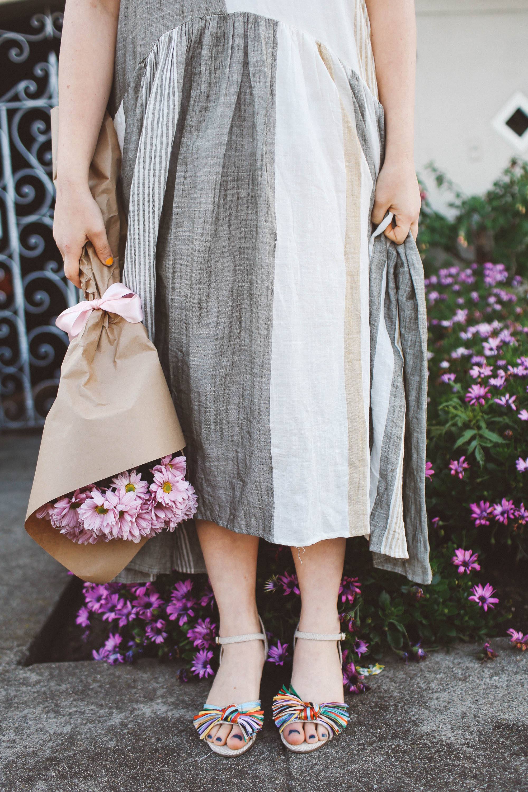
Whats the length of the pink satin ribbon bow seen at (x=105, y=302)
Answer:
Approx. 12.3 centimetres
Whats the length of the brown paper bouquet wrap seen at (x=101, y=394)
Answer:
Approx. 62.5 centimetres
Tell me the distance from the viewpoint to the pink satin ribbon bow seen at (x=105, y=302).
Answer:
Approx. 96.0 centimetres
